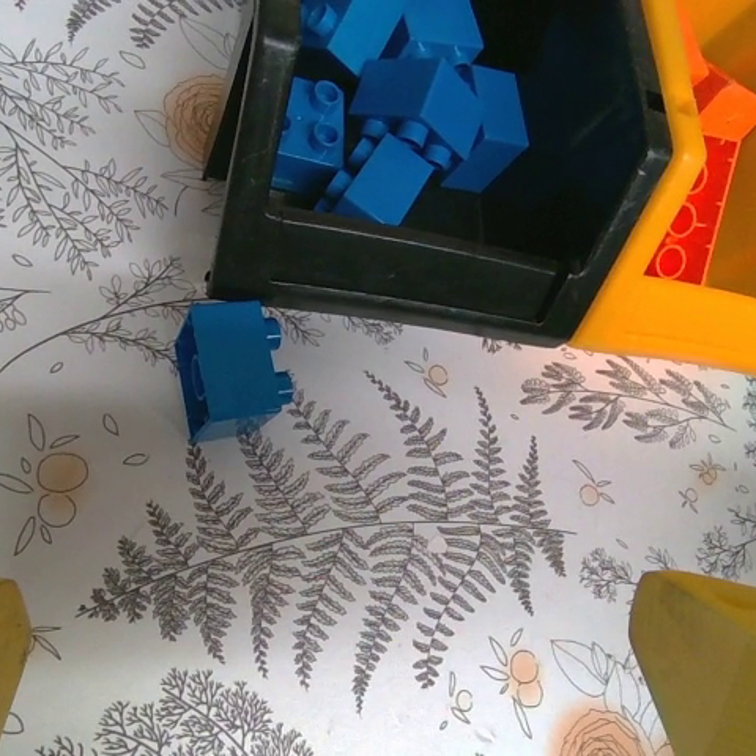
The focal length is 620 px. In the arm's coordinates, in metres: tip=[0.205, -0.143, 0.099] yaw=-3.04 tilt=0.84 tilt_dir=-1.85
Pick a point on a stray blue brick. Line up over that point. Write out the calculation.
Stray blue brick: pixel (437, 27)
Where the gripper would land: (211, 594)
Gap right in the image ≈ 0.064 m
Gap up in the image ≈ 0.187 m
Image right, in the arm's axes = (cos(yaw), sin(yaw)) = (cos(-3.04), sin(-3.04)) = (-0.995, -0.101)
Image up, in the arm's axes = (-sin(yaw), cos(yaw)) = (0.101, -0.995)
Move = gap right × image right + gap up × image up = 0.064 × (-0.995, -0.101) + 0.187 × (0.101, -0.995) = (-0.045, -0.193) m
New position = tip + move = (0.205, -0.143) + (-0.045, -0.193) = (0.160, -0.336) m
Distance to move = √((-0.045)² + (-0.193)²) = 0.198 m
Lined up to begin with (within 0.02 m)? 0.198 ≥ 0.02, so no
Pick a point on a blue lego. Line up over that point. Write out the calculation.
Blue lego: pixel (235, 389)
Where the gripper would land: (211, 594)
Gap right in the image ≈ -0.002 m
Gap up in the image ≈ 0.050 m
Image right, in the arm's axes = (cos(yaw), sin(yaw)) = (cos(-3.04), sin(-3.04)) = (-0.995, -0.101)
Image up, in the arm's axes = (-sin(yaw), cos(yaw)) = (0.101, -0.995)
Move = gap right × image right + gap up × image up = -0.002 × (-0.995, -0.101) + 0.050 × (0.101, -0.995) = (0.007, -0.050) m
New position = tip + move = (0.205, -0.143) + (0.007, -0.050) = (0.212, -0.193) m
Distance to move = √(0.007² + (-0.050)²) = 0.050 m
Lined up to begin with (within 0.02 m)? 0.050 ≥ 0.02, so no
